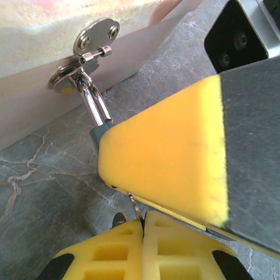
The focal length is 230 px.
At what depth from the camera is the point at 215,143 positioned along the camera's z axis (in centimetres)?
4.8

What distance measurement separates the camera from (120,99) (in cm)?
18.1

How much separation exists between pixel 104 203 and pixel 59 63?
0.086 meters

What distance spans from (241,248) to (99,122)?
163 mm

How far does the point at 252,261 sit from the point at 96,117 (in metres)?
0.177

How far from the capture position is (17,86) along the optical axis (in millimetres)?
71

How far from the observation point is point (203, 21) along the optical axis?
0.360m

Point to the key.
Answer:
[134, 204]

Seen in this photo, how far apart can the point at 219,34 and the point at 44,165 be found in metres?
0.127

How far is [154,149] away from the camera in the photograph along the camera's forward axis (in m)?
0.057

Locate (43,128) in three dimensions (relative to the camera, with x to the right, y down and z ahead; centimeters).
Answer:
(-5.7, -0.7, 13.4)

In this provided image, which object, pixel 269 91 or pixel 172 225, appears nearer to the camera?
pixel 269 91

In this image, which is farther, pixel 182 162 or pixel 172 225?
pixel 172 225

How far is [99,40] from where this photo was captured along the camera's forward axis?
0.258 ft

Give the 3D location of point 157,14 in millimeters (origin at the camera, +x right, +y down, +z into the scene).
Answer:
(8, -56, 102)

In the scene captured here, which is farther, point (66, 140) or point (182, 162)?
point (66, 140)

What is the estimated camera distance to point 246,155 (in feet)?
0.150

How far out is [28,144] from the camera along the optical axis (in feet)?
0.412
